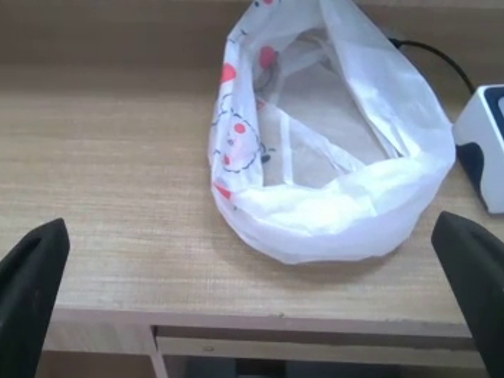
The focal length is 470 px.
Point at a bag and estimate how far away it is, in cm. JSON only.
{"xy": [334, 151], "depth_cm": 48.2}
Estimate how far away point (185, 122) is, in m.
0.513
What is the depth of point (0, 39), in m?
0.591
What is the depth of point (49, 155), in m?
0.482
